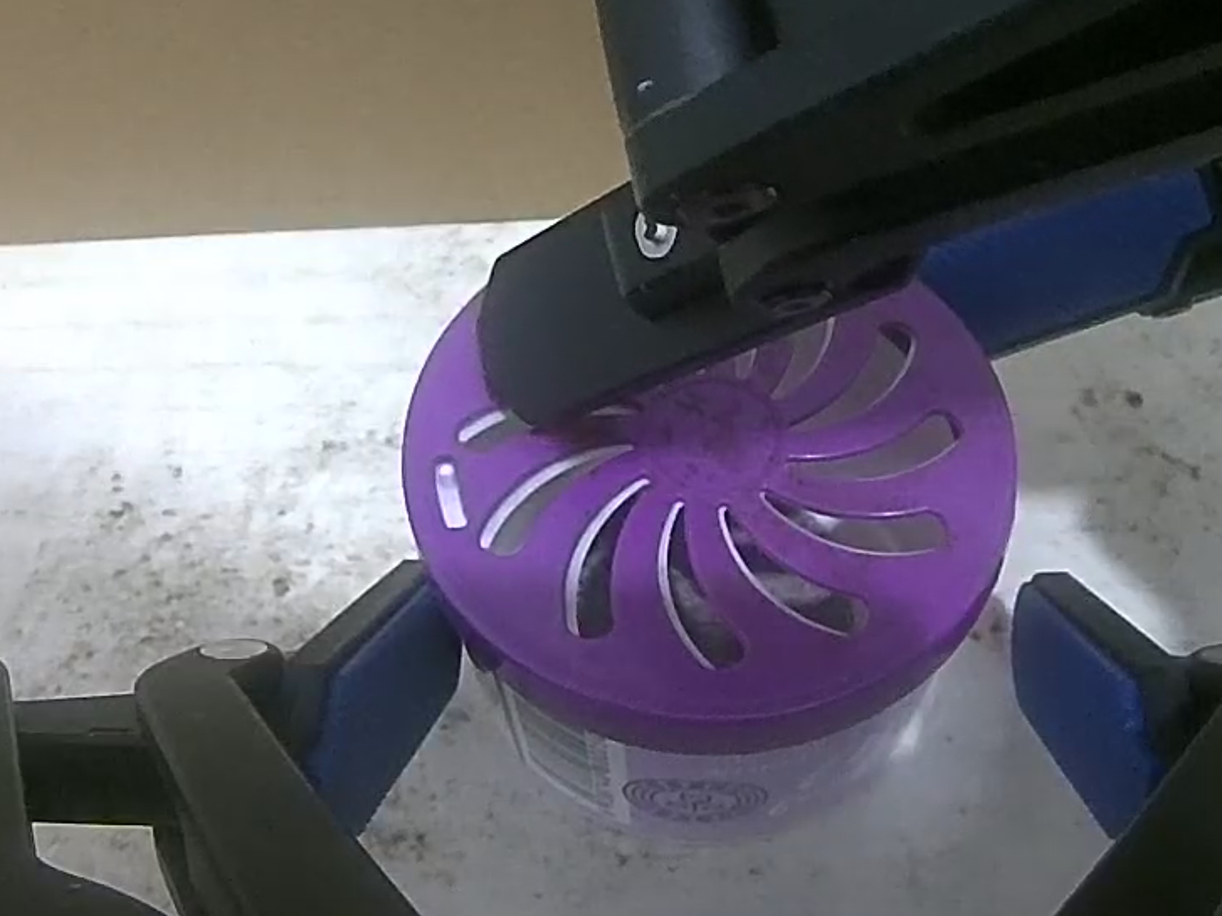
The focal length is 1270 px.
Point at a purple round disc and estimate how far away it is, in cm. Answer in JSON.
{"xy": [740, 558], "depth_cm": 11.0}
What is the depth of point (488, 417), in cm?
11.8
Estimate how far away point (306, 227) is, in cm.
18.4
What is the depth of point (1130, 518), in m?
0.166
